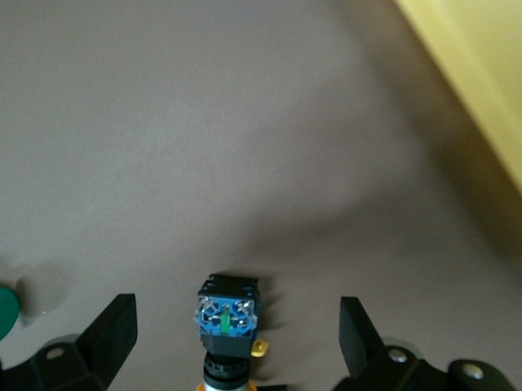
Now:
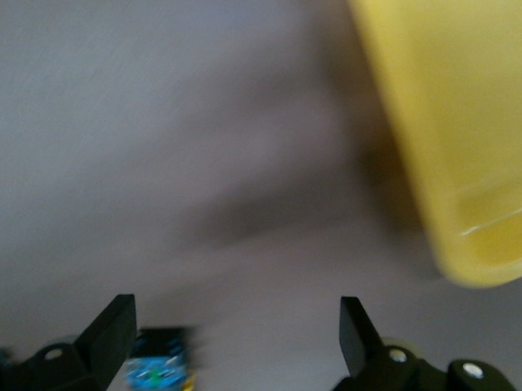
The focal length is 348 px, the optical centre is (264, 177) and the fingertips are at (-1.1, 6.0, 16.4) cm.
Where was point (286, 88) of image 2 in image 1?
[357, 121]
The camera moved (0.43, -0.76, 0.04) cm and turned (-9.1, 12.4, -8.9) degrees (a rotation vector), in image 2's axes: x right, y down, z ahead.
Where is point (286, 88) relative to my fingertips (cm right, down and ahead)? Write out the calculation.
In image 1: (357, 121)
Lens distortion: small
With the camera's turn undone = (357, 121) rotated by (9.1, -12.4, 8.9) degrees = (293, 75)
Parallax in y = 75 - 88 = -13 px
Pixels from centre = 75 - 177 = -102 px
Depth = (focal length * move down - pixels from centre * move ahead) / parallax = (348 * (-0.76) - (-102) * 0.04) / (-13) = (-264.48 - (-4.08)) / (-13) = -260.4 / (-13) = 20.0 cm
Right of the camera = (x - centre x) * depth / focal length = (286 - 264) * 20.0 / 348 = 1.3 cm
Down from the camera = (y - centre y) * depth / focal length = (88 - 177) * 20.0 / 348 = -5.1 cm
Offset = (right, down, depth) - fingertips = (1.3, -5.1, 20.0) - (-1.1, 6.0, 16.4) = (2.4, -11.1, 3.6) cm
Between the fingers? no
